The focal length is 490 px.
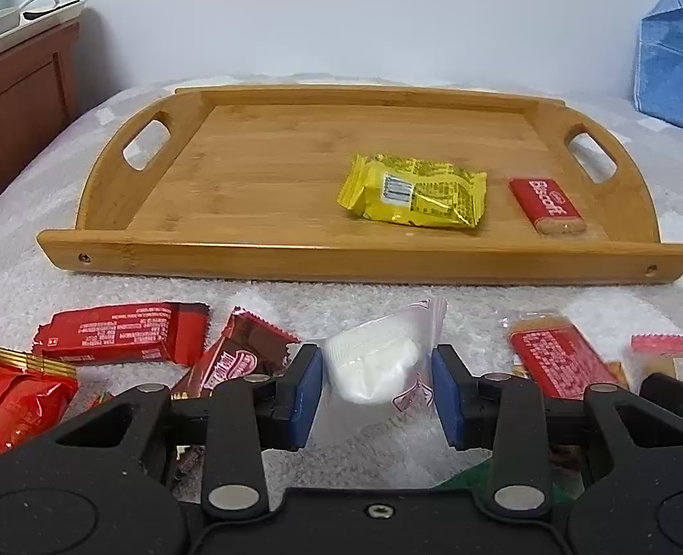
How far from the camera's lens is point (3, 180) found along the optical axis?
1.402 ft

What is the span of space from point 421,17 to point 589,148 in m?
0.333

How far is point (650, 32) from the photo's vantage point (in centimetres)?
54.8

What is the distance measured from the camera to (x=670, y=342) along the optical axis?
0.197m

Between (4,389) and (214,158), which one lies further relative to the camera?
(214,158)

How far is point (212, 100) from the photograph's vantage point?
441 mm

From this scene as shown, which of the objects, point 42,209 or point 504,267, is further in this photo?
point 42,209

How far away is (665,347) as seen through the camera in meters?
0.195

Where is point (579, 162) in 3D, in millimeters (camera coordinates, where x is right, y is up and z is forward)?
(195, 93, 359)

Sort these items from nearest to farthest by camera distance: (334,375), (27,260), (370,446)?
(334,375)
(370,446)
(27,260)

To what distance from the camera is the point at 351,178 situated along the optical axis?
0.290 m

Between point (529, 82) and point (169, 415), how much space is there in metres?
0.697

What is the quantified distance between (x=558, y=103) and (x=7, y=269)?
0.492 m

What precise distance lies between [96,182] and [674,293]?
365 millimetres

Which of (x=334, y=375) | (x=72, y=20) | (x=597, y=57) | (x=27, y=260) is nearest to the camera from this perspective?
(x=334, y=375)

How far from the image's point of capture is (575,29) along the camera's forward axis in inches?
22.72

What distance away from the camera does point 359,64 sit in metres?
0.631

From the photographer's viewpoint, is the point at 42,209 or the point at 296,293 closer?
the point at 296,293

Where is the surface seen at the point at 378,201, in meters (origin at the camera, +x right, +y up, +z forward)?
(0.021, 0.043, 0.277)

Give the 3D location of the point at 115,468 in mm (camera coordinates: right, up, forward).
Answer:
(-35, -30, 66)

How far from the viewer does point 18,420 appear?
0.161m

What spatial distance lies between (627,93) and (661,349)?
617 millimetres

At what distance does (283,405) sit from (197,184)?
25.3 cm
